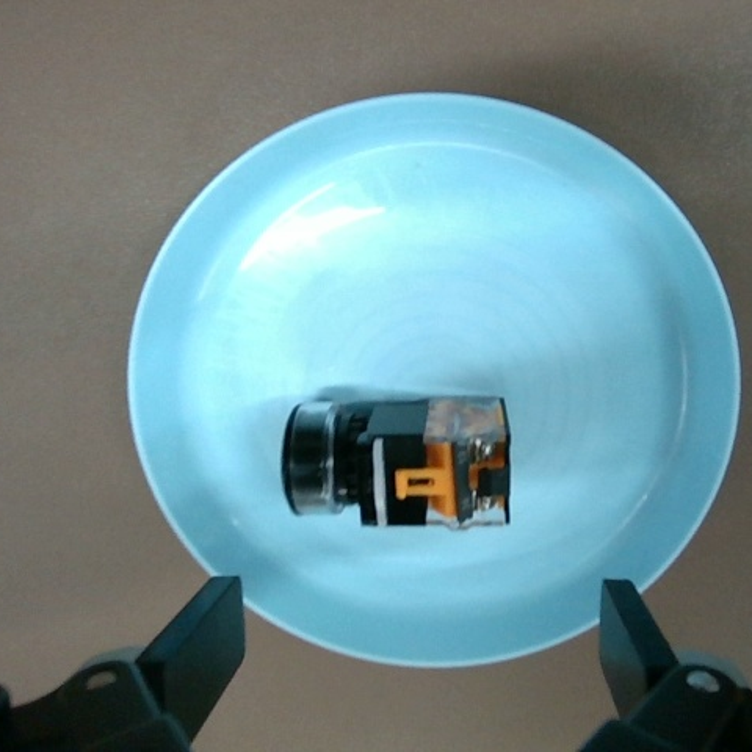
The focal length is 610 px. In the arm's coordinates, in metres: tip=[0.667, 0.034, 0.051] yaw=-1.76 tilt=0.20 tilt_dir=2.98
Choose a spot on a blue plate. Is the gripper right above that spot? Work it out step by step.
Blue plate: pixel (411, 243)
Spot straight below the gripper: (428, 519)
Offset right in the picture ≈ -0.003 m
Offset up in the picture ≈ 0.095 m
Picture right, in the arm's axes = (cos(yaw), sin(yaw)) = (cos(-1.76), sin(-1.76)) = (-0.188, -0.982)
Picture up, in the arm's axes = (-sin(yaw), cos(yaw)) = (0.982, -0.188)
Move = offset right * picture right + offset up * picture up = -0.003 * (-0.188, -0.982) + 0.095 * (0.982, -0.188) = (0.094, -0.015) m
New position = tip + move = (0.667, 0.034) + (0.094, -0.015) = (0.761, 0.019) m
Distance to move = sqrt(0.094^2 + (-0.015)^2) = 0.095 m
Lined up (within 0.02 m)? 0.095 >= 0.02, so no
